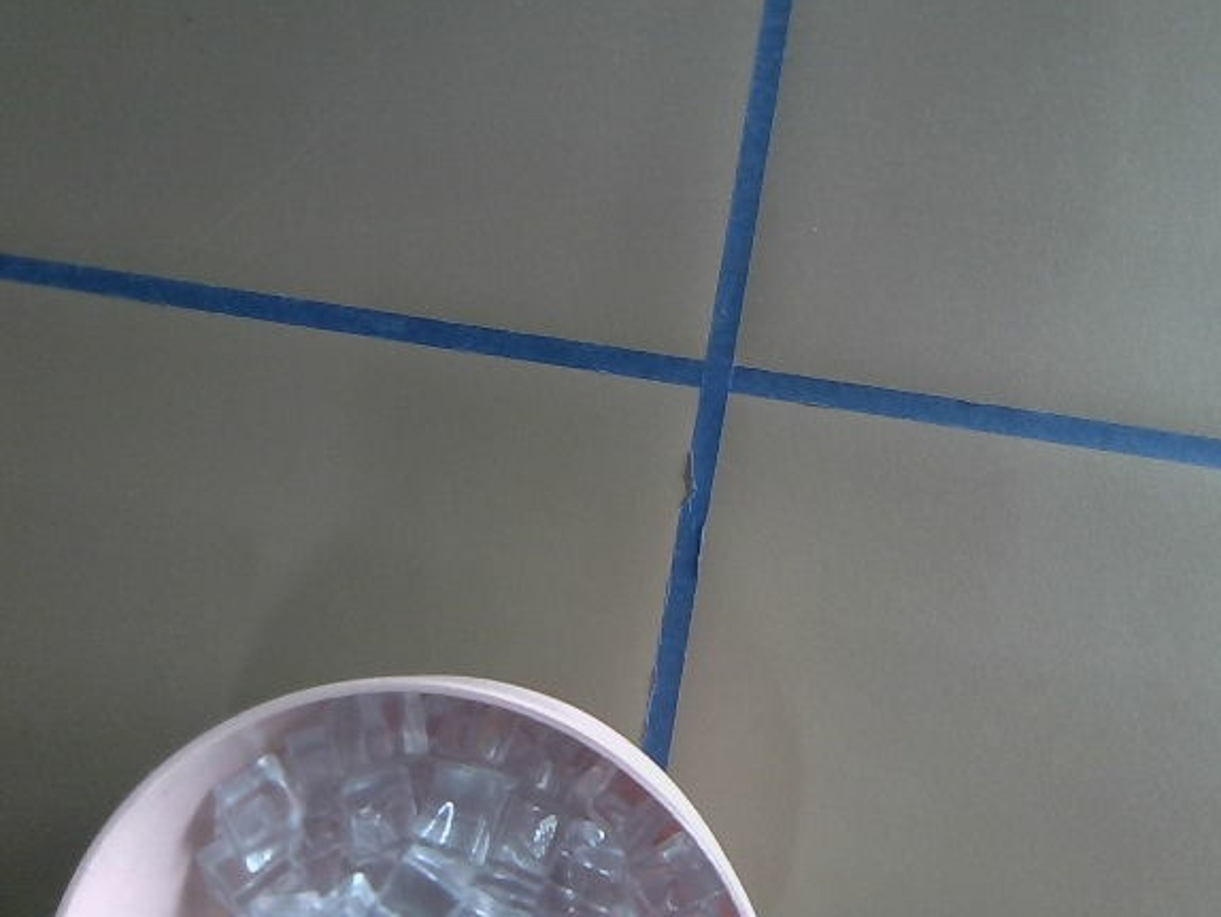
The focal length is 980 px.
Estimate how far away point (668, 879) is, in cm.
29.9
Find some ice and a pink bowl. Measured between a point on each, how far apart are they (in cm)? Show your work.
Ice: at (375, 798), depth ≈ 29.6 cm
Pink bowl: at (135, 869), depth ≈ 28.1 cm
Gap across the image ≈ 6.6 cm
Depth gap = 29.6 - 28.1 = 1.5 cm
Total distance = sqrt(gap across the image^2 + depth gap^2) = sqrt(6.6^2 + 1.5^2) = 6.8 cm
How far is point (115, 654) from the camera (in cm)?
36.3
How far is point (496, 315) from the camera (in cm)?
36.1
